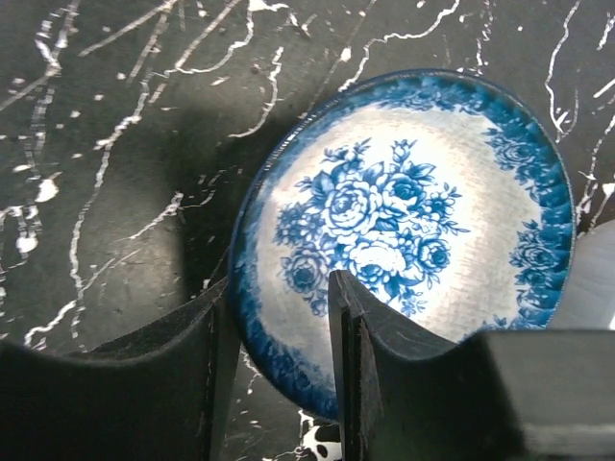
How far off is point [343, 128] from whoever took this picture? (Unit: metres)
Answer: 0.124 metres
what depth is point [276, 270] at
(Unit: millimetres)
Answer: 143 millimetres
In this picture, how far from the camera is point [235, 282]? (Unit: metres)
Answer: 0.111 metres
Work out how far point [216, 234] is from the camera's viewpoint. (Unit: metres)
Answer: 0.159 metres
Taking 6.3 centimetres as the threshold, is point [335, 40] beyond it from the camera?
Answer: Yes
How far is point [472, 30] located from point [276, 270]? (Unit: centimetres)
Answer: 13.4 centimetres
